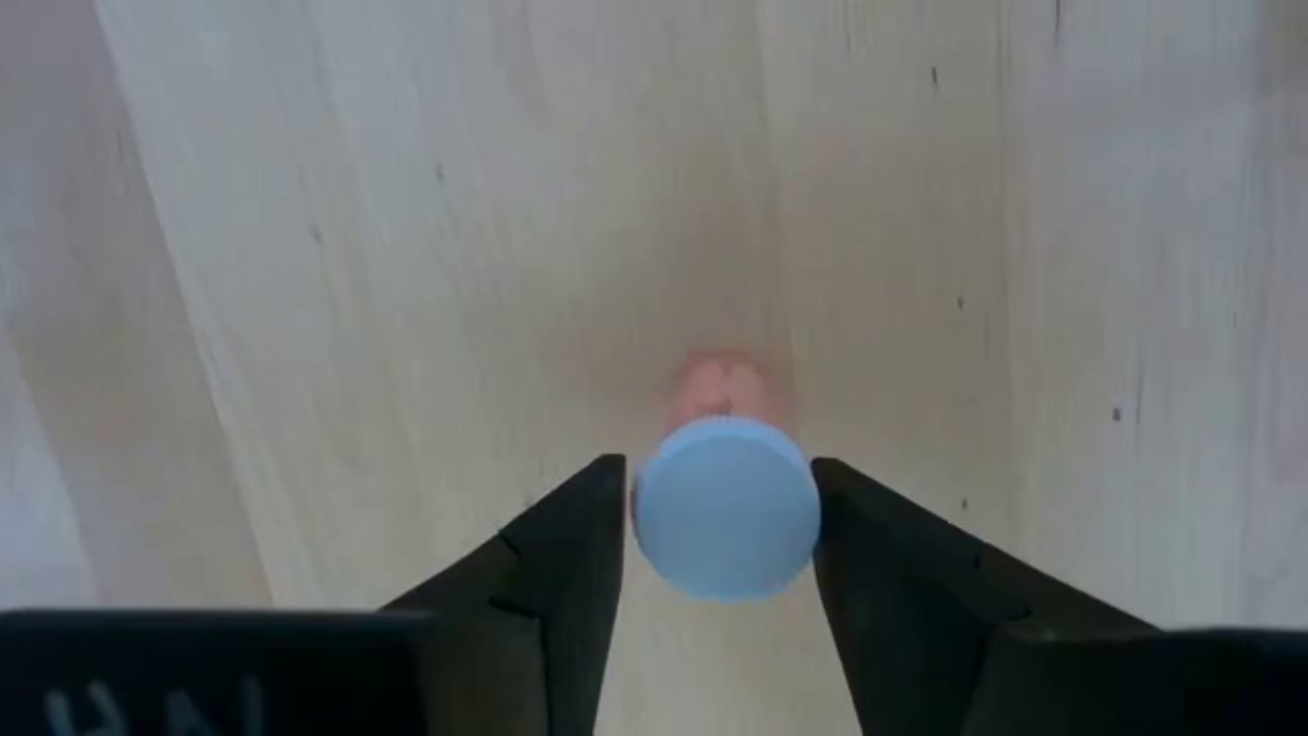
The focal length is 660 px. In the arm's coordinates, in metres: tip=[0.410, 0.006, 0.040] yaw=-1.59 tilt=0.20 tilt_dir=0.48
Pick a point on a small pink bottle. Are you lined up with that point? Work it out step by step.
Small pink bottle: at (724, 501)
Going straight down, the gripper lands at: (721, 490)
Offset right in the image ≈ 0.000 m
Offset up in the image ≈ 0.004 m
Image right, in the arm's axes = (cos(yaw), sin(yaw)) = (cos(-1.59), sin(-1.59)) = (-0.019, -1.000)
Image up, in the arm's axes = (-sin(yaw), cos(yaw)) = (1.000, -0.019)
Move = offset right × image right + offset up × image up = 0.000 × (-0.019, -1.000) + 0.004 × (1.000, -0.019) = (0.004, 0.000) m
Target = tip + move = (0.410, 0.006) + (0.004, 0.000) = (0.414, 0.006) m
Length of the move = √(0.004² + 0.000²) = 0.004 m
Lined up (within 0.02 m)? 0.004 < 0.02, so yes
